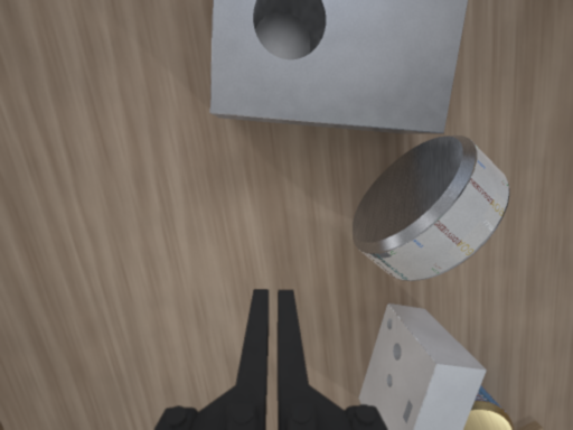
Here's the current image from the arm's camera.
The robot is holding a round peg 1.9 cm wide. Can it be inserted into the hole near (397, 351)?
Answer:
no
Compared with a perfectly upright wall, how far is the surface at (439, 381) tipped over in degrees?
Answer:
approximately 90°
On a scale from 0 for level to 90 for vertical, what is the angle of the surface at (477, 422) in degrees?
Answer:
approximately 0°
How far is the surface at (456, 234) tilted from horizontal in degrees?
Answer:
approximately 8°
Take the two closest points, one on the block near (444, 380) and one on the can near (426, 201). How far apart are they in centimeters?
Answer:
approximately 4.8 cm
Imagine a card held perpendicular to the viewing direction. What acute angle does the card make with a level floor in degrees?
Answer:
approximately 15°
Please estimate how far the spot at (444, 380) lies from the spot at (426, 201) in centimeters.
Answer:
approximately 11.0 cm
